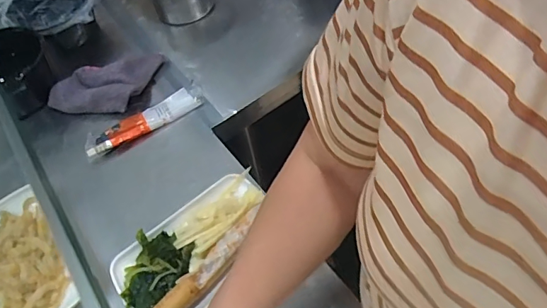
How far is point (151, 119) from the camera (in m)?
0.714
